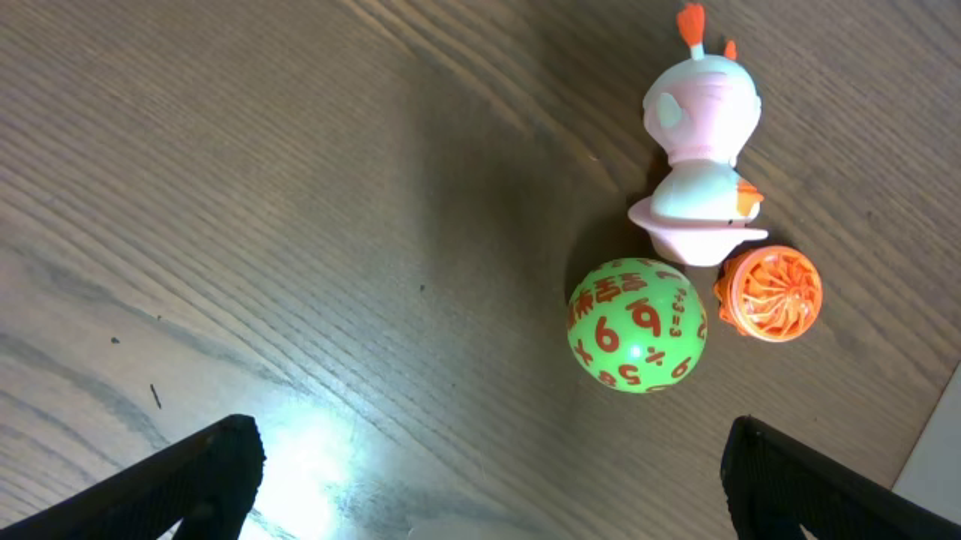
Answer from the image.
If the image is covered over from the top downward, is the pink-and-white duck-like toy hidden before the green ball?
yes
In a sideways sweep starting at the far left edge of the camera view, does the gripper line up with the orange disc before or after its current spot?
after
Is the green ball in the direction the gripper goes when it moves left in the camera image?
no
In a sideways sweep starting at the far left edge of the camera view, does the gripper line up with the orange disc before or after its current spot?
after
